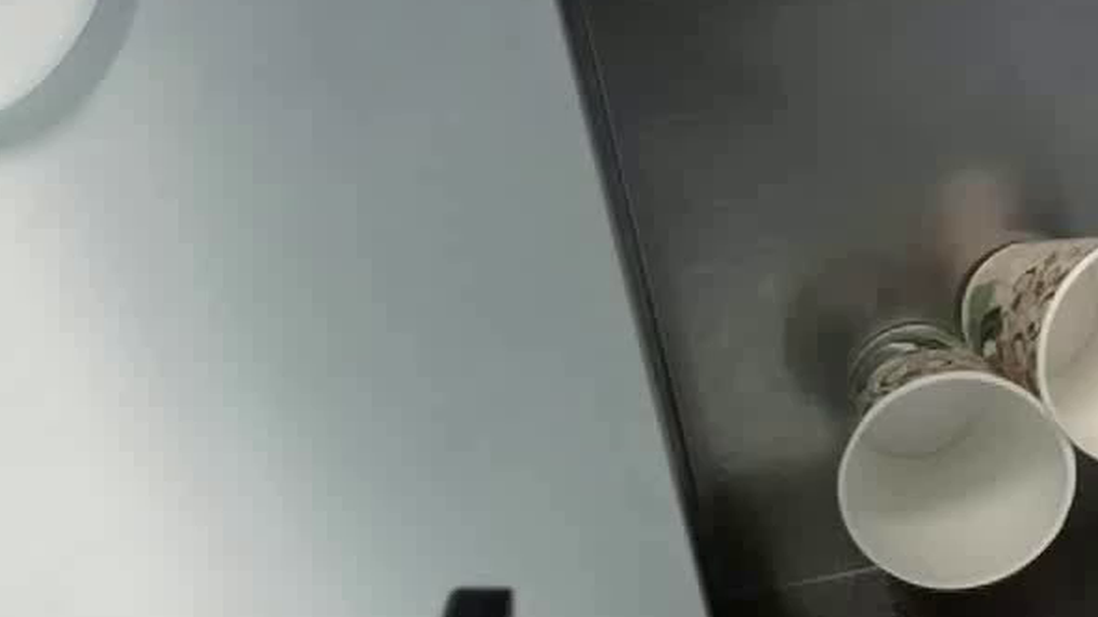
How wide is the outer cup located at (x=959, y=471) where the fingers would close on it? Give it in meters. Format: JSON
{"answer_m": 0.090}
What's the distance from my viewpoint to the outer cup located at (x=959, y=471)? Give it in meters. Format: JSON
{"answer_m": 0.540}
